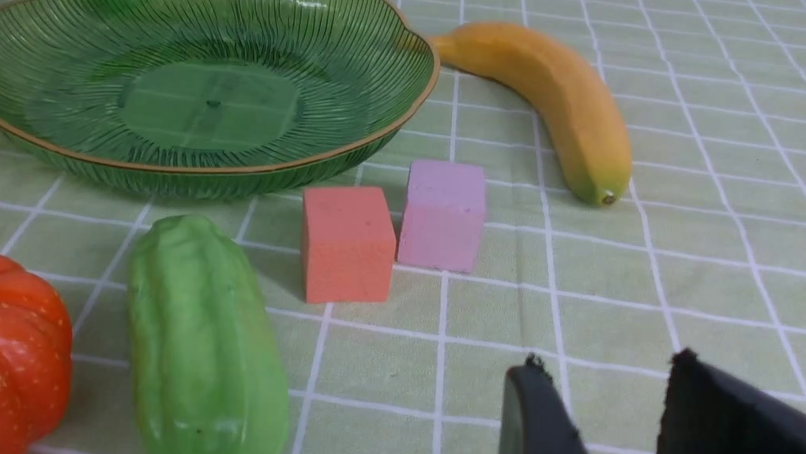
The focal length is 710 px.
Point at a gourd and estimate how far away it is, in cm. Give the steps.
Location: (206, 359)
Edges: (130, 365), (277, 348)
Size in pixels = √((277 − 130)² + (365 − 348)²) = 148 px
Physical size ≈ 4.8 cm
Depth = focal length × physical size ÷ size in pixels = 710 × 4.8 ÷ 148 = 23.0 cm
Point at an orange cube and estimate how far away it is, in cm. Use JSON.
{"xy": [348, 243], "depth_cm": 28.3}
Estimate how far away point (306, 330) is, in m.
0.292
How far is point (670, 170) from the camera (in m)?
0.394
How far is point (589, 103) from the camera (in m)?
0.382
